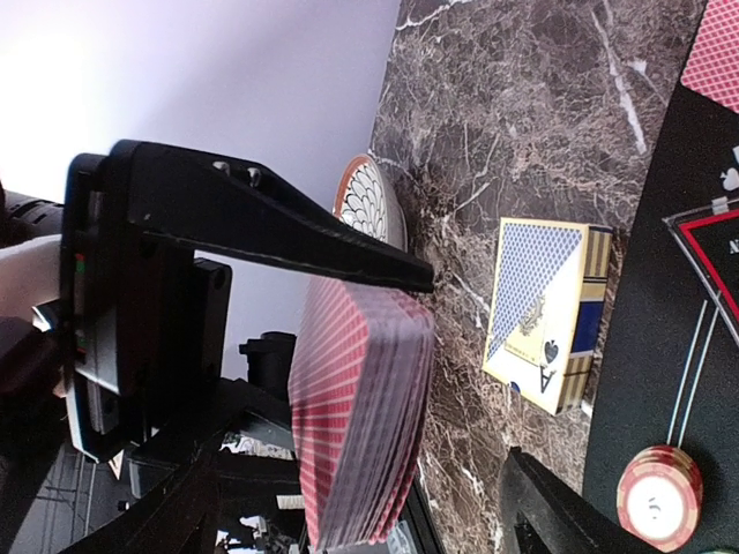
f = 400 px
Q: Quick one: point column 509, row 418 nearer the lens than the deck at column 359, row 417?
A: no
